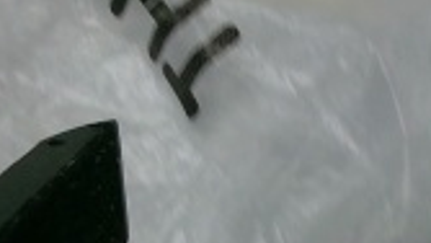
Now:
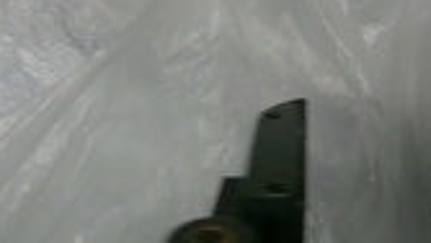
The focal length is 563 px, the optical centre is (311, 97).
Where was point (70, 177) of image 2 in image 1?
out of view
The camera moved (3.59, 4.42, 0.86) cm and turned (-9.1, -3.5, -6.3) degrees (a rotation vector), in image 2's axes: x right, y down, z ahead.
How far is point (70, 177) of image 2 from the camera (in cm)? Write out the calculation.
Same point in image 1: out of view, so can't triangulate
Depth by eye ≈ 15.4 cm
